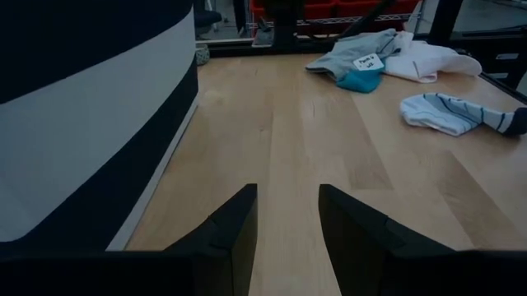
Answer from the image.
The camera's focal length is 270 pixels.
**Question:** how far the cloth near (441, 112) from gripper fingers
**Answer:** Close to 34.4 centimeters.

